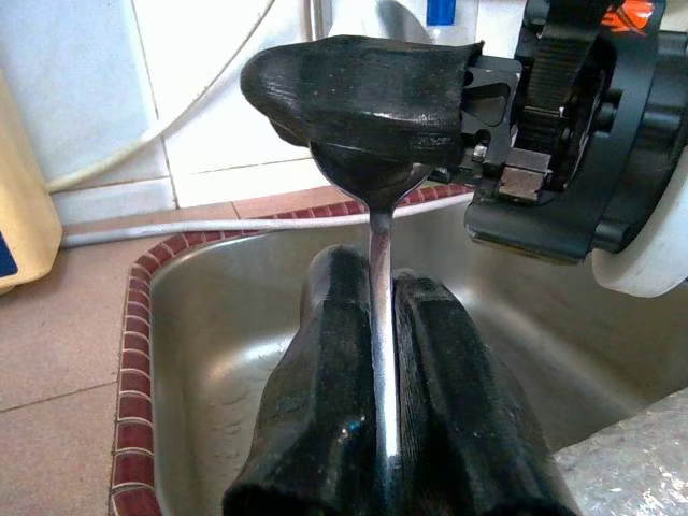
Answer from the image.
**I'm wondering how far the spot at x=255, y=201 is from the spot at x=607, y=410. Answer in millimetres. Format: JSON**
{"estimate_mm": 413}

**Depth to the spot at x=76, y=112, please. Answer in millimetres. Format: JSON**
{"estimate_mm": 397}

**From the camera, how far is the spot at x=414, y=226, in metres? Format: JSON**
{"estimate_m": 0.491}

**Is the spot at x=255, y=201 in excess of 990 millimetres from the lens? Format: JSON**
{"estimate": false}

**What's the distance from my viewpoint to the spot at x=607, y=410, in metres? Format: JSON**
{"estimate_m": 0.399}

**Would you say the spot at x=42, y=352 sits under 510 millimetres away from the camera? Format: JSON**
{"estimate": true}

